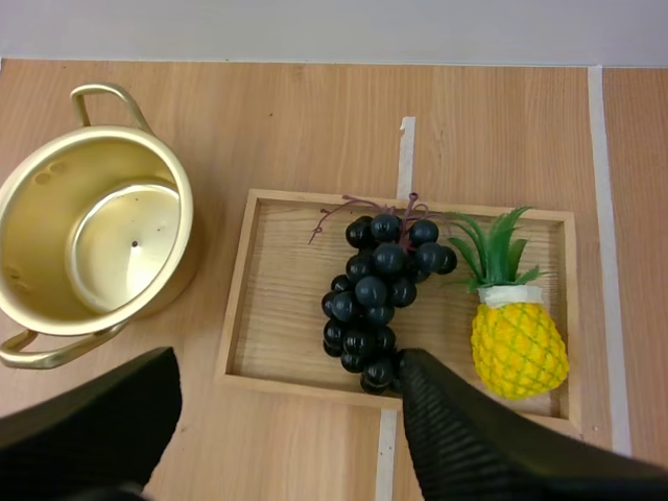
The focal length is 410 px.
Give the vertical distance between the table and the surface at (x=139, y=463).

Roughly 23.4 centimetres

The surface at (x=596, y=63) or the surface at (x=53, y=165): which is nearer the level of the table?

The surface at (x=596, y=63)

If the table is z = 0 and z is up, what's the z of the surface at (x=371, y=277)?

Roughly 7.1 centimetres

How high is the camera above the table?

Roughly 33.1 centimetres

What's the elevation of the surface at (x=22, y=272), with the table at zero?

Roughly 5.4 centimetres

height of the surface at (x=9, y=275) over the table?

Roughly 6.4 centimetres

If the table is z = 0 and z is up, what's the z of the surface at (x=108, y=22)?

Roughly 5.1 centimetres

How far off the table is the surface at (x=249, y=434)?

Roughly 0.0 centimetres

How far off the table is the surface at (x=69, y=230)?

Roughly 1.6 centimetres

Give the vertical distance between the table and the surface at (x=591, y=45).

Roughly 2.5 centimetres

